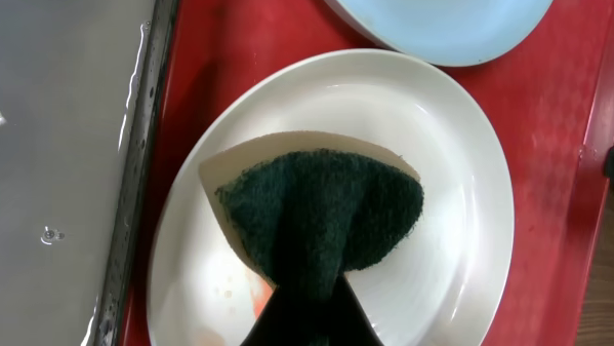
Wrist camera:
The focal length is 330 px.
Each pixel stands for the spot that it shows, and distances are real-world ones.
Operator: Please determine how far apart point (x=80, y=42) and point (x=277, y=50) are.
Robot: 0.071 meters
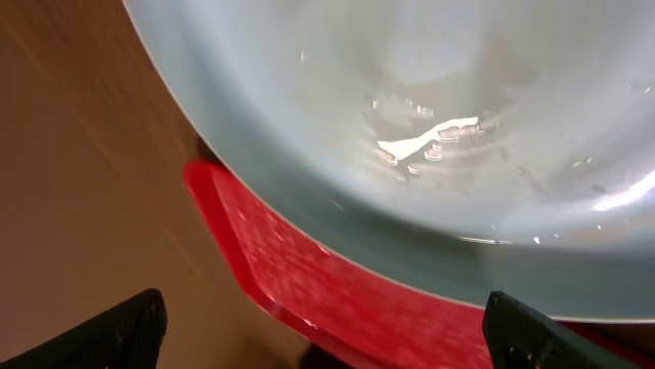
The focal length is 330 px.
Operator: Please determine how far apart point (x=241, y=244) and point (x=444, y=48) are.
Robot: 0.276 meters
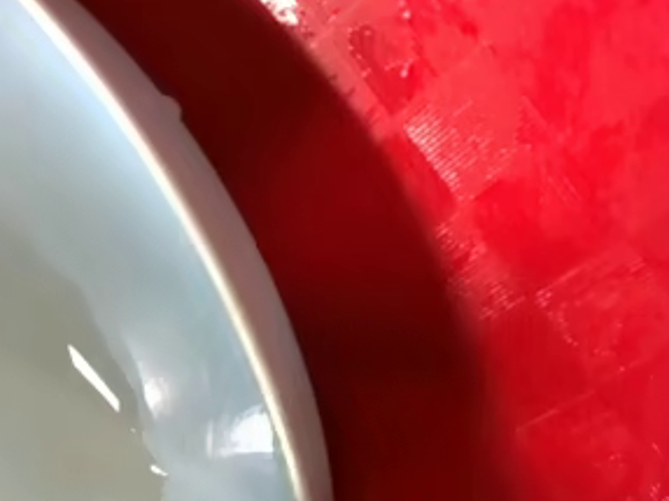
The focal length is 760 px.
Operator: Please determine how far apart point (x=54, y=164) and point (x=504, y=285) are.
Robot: 0.061 meters
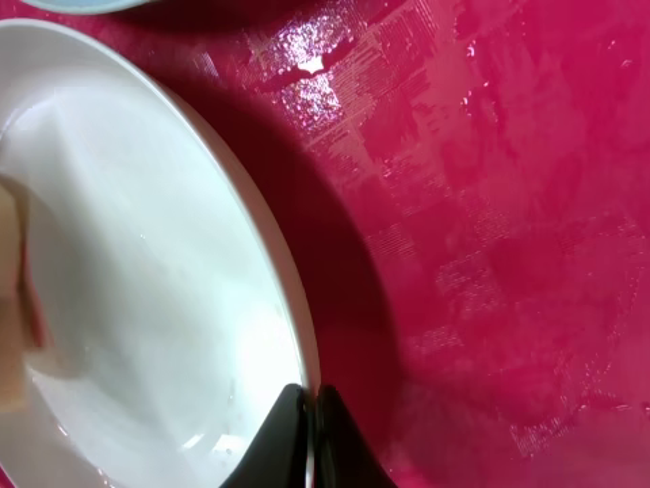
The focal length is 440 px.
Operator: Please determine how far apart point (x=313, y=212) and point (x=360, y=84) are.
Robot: 0.031 meters
